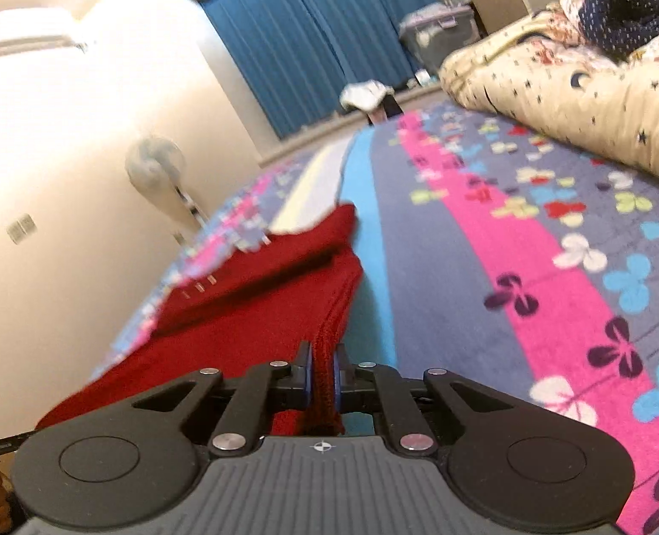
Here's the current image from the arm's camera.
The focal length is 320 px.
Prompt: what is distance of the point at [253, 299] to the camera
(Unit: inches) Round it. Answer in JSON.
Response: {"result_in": 20}

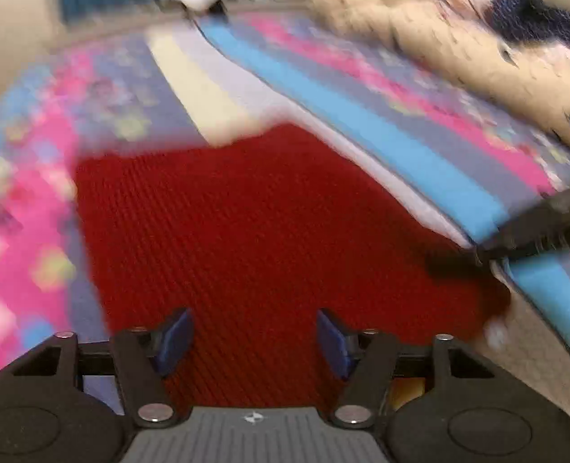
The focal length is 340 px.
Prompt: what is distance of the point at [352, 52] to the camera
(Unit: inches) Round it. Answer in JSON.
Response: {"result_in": 36}

